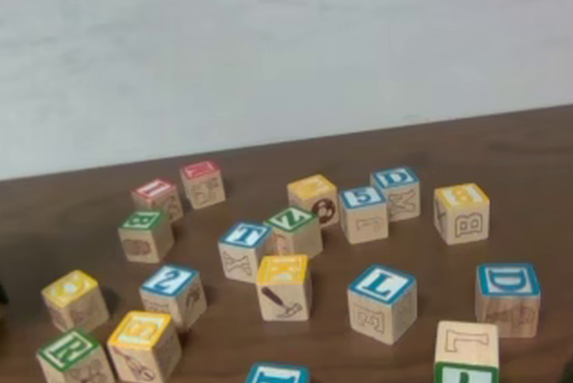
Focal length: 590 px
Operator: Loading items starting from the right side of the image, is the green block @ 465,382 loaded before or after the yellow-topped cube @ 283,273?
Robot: before
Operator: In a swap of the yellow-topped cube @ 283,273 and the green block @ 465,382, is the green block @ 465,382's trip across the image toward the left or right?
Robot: left
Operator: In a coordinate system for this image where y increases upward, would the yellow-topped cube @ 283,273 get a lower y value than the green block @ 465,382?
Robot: no
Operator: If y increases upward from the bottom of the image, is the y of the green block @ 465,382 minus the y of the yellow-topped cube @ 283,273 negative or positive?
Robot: negative
